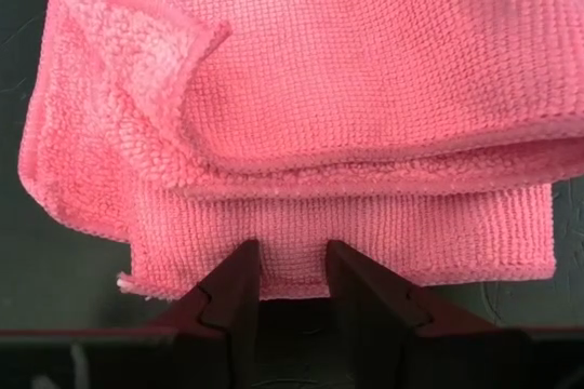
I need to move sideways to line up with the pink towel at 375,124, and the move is 20 mm to the right.
